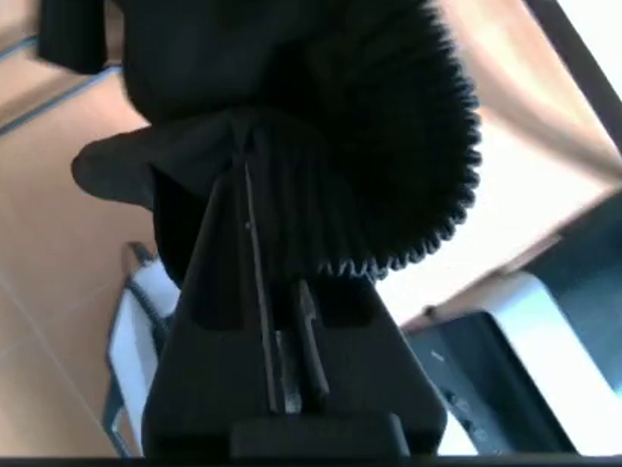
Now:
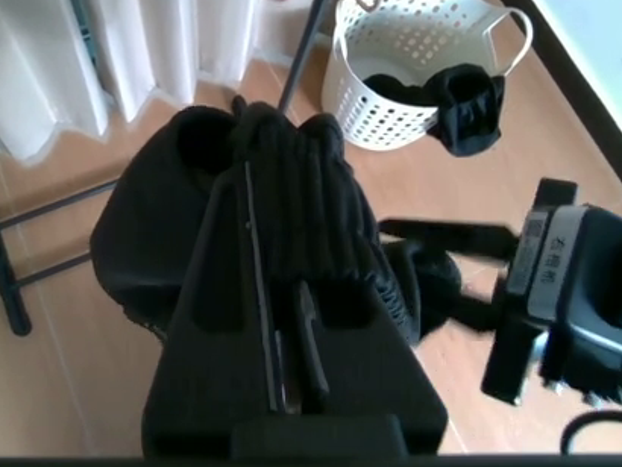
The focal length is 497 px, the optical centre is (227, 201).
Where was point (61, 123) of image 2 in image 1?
out of view
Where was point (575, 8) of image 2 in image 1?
out of view
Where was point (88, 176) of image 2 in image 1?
out of view
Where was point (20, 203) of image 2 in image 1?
out of view
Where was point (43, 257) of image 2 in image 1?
out of view
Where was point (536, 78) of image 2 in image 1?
out of view
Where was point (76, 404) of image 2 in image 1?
[8, 291]
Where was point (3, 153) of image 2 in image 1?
out of view
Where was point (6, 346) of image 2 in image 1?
out of view
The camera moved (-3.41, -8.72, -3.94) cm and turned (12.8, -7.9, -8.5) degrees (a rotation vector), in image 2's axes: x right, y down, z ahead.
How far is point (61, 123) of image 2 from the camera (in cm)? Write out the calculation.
In image 1: out of view, so can't triangulate
Depth ≈ 135.5 cm
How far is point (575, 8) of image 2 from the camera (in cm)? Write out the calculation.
In image 1: out of view, so can't triangulate
Depth ≈ 141.9 cm
